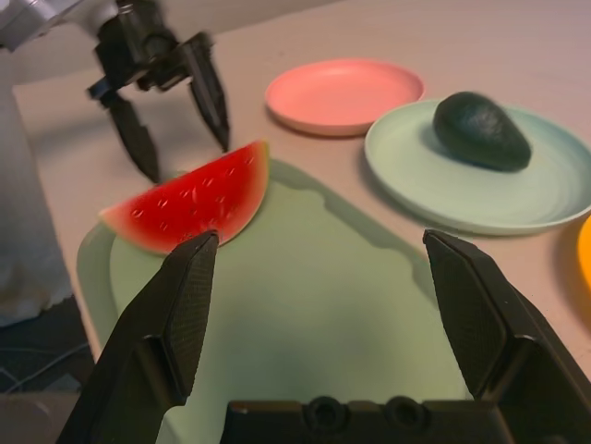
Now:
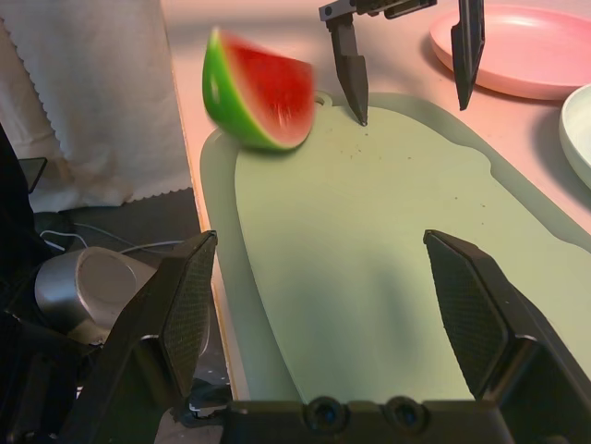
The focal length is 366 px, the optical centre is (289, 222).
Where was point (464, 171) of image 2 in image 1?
[306, 211]
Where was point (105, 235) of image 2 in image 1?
[28, 352]
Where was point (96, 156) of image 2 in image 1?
out of view
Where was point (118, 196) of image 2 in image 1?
[33, 306]
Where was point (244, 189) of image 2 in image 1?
[120, 282]
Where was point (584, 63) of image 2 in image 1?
[385, 97]
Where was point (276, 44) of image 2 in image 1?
hidden
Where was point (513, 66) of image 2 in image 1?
[336, 110]
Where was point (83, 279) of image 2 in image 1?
out of view
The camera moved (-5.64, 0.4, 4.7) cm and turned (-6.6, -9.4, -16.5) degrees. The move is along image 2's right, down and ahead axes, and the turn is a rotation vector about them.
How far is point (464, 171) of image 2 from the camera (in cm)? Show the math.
In image 1: (306, 211)
Lens distortion: small
Corrected for the turn = (306, 211) rotated by (6.6, 9.4, 16.5) degrees = (376, 183)
Shift in x = 376 - 464 = -88 px
Pixels from centre = 376 - 289 = 87 px
Depth = (focal length · move right - pixels from centre · move ahead) / shift = (366 · (-5.64) - 87 · 4.7) / (-88) = (-2064.24 - 408.9) / (-88) = -2473.14 / (-88) = 28.1 cm
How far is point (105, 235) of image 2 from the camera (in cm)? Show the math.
In image 1: (28, 352)
Lens distortion: small
Corrected for the turn = (28, 352) rotated by (6.6, 9.4, 16.5) degrees = (97, 235)
Shift in x = 97 - 105 = -8 px, too small to triangulate
Depth ≈ 121.1 cm
